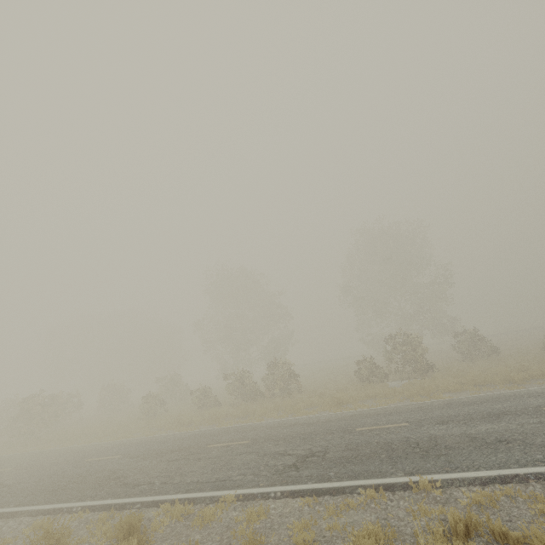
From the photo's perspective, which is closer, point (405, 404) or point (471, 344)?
point (405, 404)

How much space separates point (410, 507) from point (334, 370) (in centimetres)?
2903

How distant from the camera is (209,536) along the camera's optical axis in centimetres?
559

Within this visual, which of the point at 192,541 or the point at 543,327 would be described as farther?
the point at 543,327

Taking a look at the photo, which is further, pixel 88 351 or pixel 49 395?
pixel 88 351

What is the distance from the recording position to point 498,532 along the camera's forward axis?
4.15 meters

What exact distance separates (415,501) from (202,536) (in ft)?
14.5

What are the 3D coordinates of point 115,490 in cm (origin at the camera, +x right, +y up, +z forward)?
(-476, -661, 825)

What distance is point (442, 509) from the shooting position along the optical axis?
5066mm

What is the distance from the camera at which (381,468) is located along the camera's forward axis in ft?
22.2

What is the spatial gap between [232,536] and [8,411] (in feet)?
114

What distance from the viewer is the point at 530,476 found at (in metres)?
5.54

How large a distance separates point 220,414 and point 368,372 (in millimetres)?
11052

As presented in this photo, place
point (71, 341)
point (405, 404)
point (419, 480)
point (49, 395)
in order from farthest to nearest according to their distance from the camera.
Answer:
point (71, 341) > point (49, 395) > point (405, 404) > point (419, 480)

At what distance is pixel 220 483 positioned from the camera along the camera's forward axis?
24.7 feet

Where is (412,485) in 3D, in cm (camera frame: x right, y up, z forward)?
(296, -451, 577)

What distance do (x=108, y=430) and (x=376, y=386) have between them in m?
17.9

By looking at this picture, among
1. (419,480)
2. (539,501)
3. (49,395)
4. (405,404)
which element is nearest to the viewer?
(539,501)

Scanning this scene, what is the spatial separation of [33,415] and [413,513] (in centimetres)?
2746
